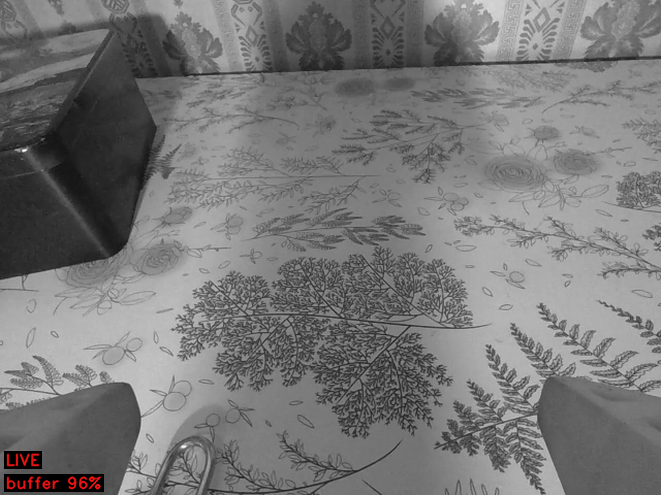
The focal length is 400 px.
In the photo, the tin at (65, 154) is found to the left of the gripper.
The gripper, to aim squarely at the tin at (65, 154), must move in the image up.
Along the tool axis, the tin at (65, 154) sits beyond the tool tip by 14.6 cm.
